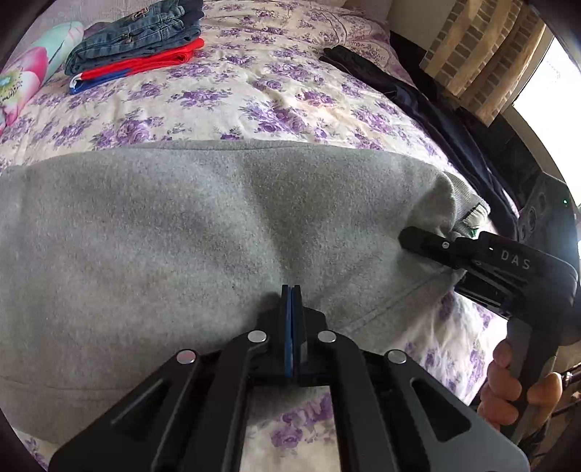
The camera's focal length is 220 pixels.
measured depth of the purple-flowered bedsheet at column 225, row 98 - 0.20 m.
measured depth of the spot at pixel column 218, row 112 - 0.19 m.
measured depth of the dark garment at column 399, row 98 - 0.35 m.
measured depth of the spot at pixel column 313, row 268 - 0.14 m.
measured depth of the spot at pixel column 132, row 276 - 0.10 m.
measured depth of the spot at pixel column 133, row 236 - 0.11 m.
